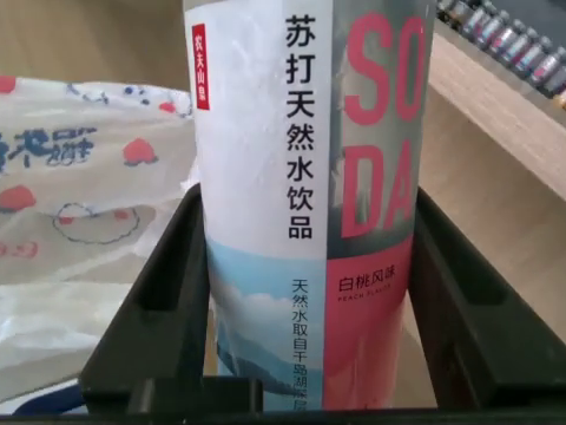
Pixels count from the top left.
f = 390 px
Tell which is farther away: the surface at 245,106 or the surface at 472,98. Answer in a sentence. The surface at 472,98 is further away.
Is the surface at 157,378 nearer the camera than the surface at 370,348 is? yes
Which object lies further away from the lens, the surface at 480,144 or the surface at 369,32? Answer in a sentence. The surface at 480,144 is more distant.
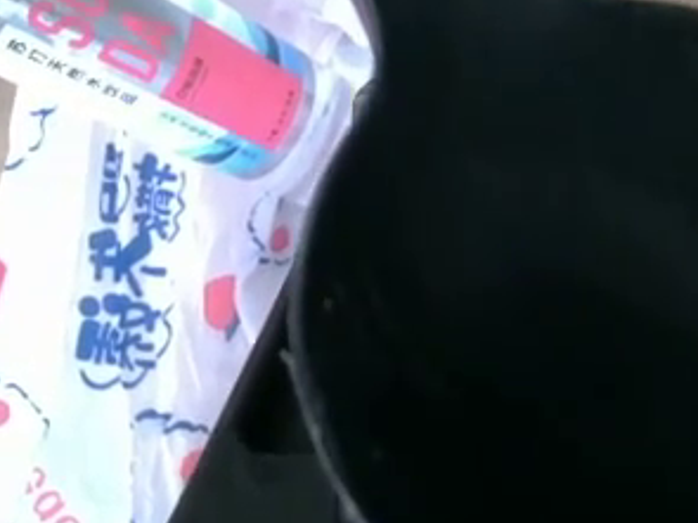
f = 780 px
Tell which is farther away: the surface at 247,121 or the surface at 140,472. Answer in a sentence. The surface at 140,472 is further away.
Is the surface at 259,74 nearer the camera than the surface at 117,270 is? yes
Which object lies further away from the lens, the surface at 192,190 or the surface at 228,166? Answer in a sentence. The surface at 192,190 is more distant.
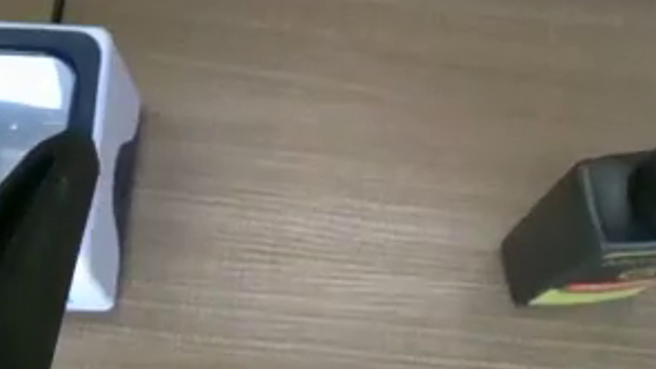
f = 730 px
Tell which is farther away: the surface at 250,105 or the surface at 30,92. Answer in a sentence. The surface at 250,105 is further away.
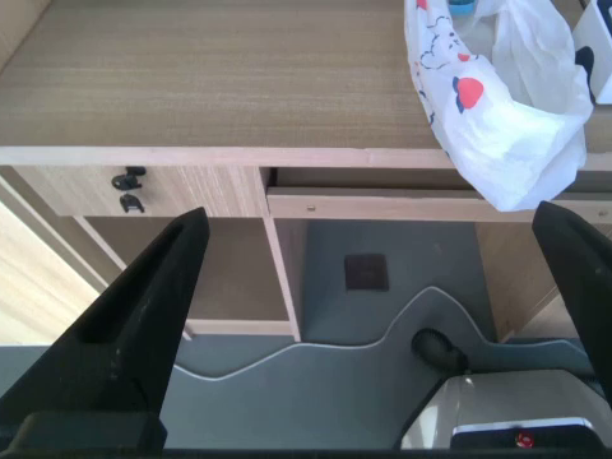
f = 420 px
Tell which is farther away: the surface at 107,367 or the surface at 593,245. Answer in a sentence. The surface at 593,245 is further away.
